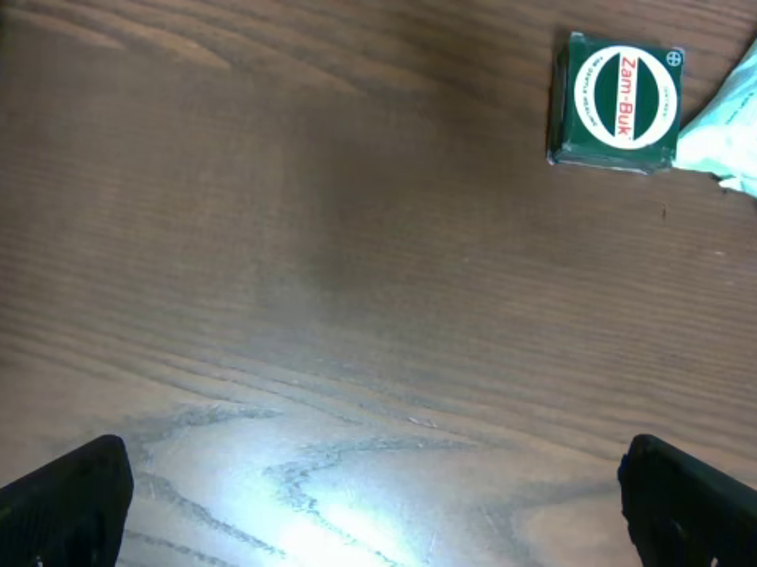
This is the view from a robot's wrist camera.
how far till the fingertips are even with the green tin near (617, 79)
The green tin near (617, 79) is 21.5 centimetres ahead.

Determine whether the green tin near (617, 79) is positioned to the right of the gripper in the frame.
Yes

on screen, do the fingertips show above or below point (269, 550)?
In the picture, the fingertips are above point (269, 550).

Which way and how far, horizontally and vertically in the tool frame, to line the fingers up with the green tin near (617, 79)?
The gripper should go 12.8 centimetres to the right and 5.2 centimetres up.

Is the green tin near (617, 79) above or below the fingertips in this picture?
The green tin near (617, 79) appears above the fingertips in the picture.

